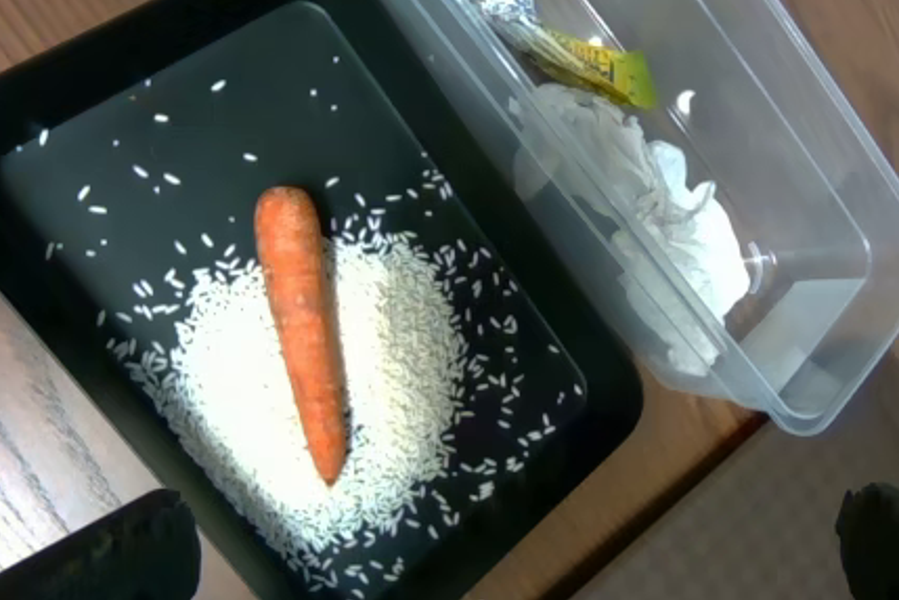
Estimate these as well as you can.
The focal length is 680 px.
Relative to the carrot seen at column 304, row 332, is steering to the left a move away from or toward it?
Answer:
toward
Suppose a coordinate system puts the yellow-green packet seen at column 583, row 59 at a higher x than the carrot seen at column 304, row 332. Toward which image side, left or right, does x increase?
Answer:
right
